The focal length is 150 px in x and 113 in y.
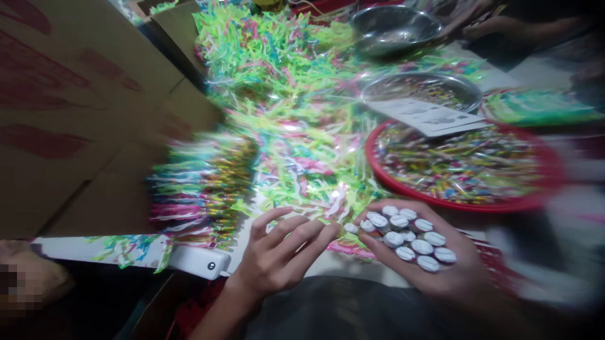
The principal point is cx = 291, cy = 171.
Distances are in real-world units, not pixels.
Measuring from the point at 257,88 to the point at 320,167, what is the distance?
1.916 ft

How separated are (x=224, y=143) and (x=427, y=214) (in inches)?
20.82

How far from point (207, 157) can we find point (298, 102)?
451 mm

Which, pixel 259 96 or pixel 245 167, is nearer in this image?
pixel 245 167

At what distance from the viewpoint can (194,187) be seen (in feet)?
1.35

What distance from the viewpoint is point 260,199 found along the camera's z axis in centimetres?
47.8

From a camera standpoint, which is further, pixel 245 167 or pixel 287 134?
pixel 287 134

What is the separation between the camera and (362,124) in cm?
49.7

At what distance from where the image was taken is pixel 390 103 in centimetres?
48.9

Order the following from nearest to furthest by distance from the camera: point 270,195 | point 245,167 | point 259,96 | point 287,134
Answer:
point 270,195, point 245,167, point 287,134, point 259,96

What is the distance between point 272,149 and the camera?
1.733ft

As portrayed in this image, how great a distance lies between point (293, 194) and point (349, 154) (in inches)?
8.92

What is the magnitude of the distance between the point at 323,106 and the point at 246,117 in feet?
1.06

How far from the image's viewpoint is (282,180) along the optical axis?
465 mm

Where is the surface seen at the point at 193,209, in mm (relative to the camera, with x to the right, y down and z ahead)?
(-259, 134, 394)

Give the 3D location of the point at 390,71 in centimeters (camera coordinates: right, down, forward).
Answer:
(42.1, -56.2, 63.6)

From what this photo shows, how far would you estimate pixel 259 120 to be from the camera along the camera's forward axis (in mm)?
629

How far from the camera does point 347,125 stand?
0.48 meters

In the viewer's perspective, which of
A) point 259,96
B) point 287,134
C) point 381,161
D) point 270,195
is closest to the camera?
point 381,161

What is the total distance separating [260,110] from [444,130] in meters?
0.65

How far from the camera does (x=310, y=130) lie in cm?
55.0

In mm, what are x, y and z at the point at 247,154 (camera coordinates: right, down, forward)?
(-156, -76, 517)
